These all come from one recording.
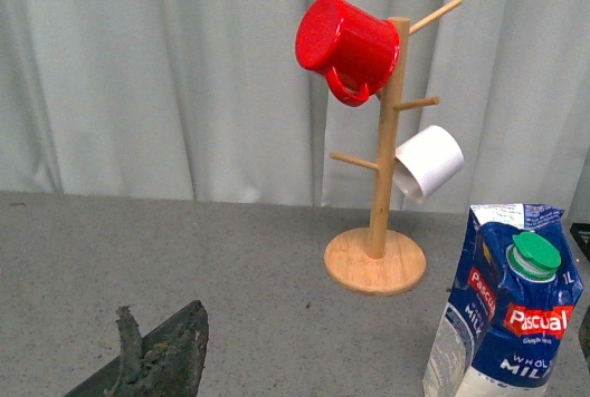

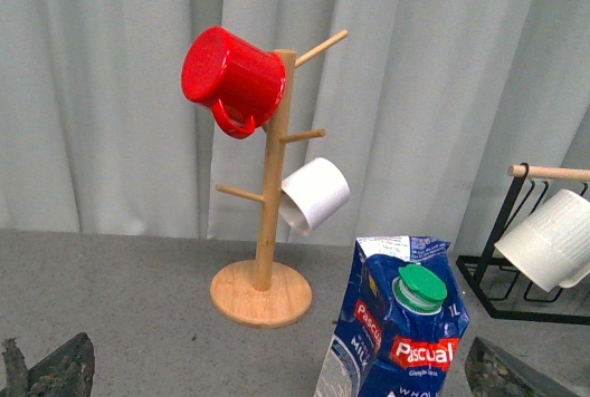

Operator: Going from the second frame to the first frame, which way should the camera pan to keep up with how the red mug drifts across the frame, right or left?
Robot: right
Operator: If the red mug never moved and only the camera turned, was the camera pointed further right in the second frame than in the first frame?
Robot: yes
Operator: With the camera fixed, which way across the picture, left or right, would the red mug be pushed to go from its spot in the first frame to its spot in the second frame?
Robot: left
